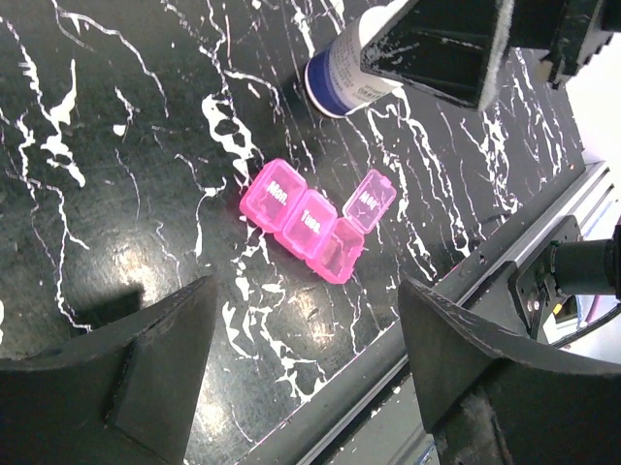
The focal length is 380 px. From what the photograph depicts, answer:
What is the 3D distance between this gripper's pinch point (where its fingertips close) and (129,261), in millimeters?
103

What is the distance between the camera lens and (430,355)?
0.11 m

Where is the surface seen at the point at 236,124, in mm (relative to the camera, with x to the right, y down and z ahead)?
(-48, -71, 239)

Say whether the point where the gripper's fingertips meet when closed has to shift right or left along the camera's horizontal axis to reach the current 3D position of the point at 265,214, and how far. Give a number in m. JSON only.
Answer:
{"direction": "left", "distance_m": 0.025}

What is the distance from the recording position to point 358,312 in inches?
11.03

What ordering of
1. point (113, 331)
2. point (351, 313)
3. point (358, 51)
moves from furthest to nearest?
1. point (351, 313)
2. point (358, 51)
3. point (113, 331)

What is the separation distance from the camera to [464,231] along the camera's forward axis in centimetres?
37.0

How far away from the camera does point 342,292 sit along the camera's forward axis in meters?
0.27

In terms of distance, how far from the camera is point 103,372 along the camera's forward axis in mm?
67

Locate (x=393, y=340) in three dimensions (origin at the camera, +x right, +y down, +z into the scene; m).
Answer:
(0.066, 0.085, 0.305)

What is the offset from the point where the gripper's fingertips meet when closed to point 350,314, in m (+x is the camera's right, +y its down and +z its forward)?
(0.030, 0.038, 0.126)

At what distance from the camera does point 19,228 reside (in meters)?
0.17

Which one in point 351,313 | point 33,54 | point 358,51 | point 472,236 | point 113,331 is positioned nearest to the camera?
point 113,331

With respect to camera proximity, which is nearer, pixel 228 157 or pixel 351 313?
pixel 228 157

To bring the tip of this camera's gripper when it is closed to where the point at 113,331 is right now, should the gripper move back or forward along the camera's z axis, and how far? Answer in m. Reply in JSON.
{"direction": "back", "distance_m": 0.061}

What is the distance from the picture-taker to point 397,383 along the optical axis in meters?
0.30

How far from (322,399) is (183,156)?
0.600 ft

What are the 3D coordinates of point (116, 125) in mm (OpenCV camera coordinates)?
(-103, -59, 199)

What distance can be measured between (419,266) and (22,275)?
27.3cm

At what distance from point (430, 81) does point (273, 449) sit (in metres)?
0.23

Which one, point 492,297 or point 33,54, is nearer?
point 33,54

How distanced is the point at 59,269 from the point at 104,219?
31 millimetres

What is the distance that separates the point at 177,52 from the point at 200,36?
0.069 feet

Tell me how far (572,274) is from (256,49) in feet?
1.32

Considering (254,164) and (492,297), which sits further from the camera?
(492,297)

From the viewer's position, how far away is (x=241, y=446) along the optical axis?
0.22 meters

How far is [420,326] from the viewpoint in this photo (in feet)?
0.40
